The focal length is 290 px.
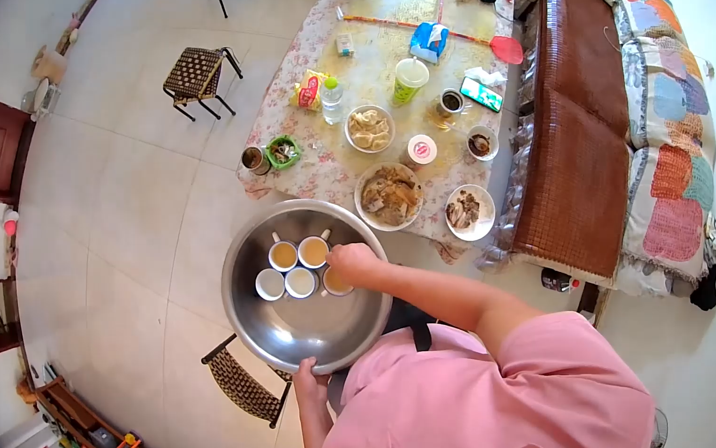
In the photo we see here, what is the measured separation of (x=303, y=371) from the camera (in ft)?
1.677

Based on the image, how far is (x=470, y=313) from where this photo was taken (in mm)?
381

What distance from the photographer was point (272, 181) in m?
0.879

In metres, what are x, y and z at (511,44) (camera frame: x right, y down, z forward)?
(0.628, -0.731, 0.899)

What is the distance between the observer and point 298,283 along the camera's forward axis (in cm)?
66.2

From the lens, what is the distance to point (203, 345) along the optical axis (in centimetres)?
127.7

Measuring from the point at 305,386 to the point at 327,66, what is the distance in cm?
93.6

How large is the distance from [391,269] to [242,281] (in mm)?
343

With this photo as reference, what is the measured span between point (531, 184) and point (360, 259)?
938 millimetres

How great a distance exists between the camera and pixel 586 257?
3.302 feet

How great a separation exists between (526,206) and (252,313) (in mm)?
1086

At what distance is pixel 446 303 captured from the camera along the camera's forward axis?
400 mm

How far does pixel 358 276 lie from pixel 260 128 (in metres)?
0.627

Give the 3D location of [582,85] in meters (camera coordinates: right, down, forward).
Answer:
(1.151, -0.700, 1.028)

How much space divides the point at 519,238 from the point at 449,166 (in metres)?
0.470

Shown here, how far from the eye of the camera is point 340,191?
2.892 ft

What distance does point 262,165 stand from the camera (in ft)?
2.635

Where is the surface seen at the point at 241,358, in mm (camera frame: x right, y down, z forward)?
(-1082, 1257, 2332)
